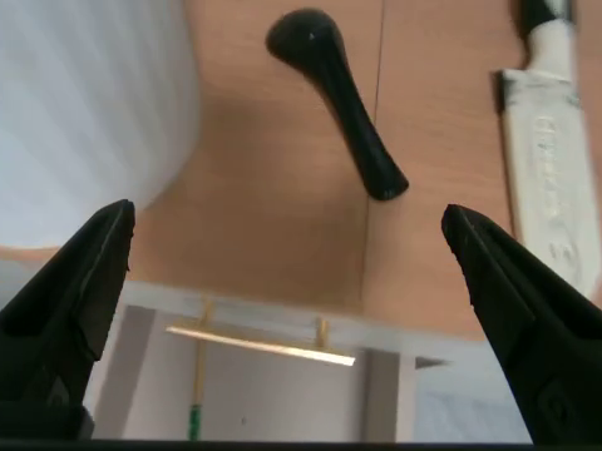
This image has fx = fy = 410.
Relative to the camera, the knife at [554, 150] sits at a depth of 27 centimetres.
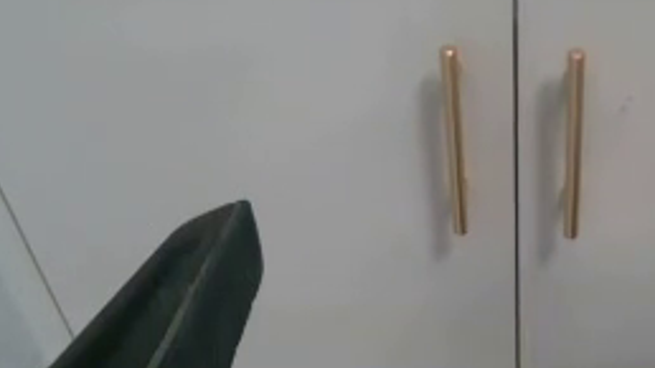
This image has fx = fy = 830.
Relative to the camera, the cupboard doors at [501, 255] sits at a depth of 64 centimetres.
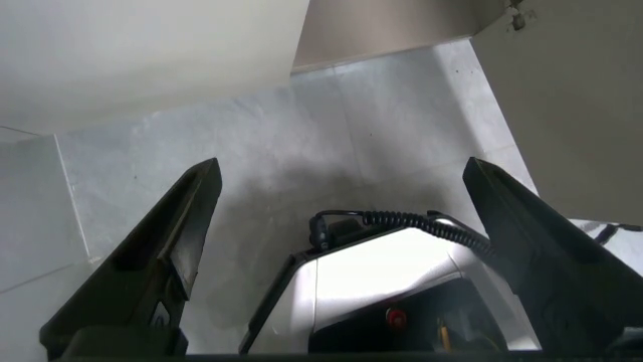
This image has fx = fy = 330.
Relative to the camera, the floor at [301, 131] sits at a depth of 69 centimetres.
